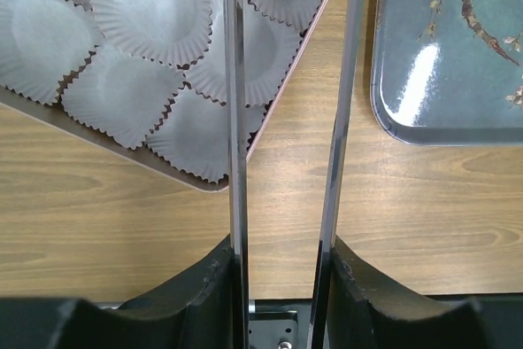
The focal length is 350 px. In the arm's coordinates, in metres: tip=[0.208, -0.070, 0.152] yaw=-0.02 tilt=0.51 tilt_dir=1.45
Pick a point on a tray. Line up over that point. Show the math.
Tray: at (465, 75)
Where the gripper would land: (273, 152)
Gap right in the image ≈ 0.149 m
Gap up in the image ≈ 0.059 m
Image right, in the arm's axes = (cos(yaw), sin(yaw)) = (cos(-0.02), sin(-0.02)) = (1.000, -0.020)
Image up, in the arm's axes = (-sin(yaw), cos(yaw)) = (0.020, 1.000)
Move = gap right × image right + gap up × image up = 0.149 × (1.000, -0.020) + 0.059 × (0.020, 1.000) = (0.150, 0.056) m
Target = tip + move = (0.208, -0.070) + (0.150, 0.056) = (0.358, -0.014) m
Distance to move = √(0.150² + 0.056²) = 0.160 m
Lined up before moving (within 0.02 m)? 0.160 ≥ 0.02, so no
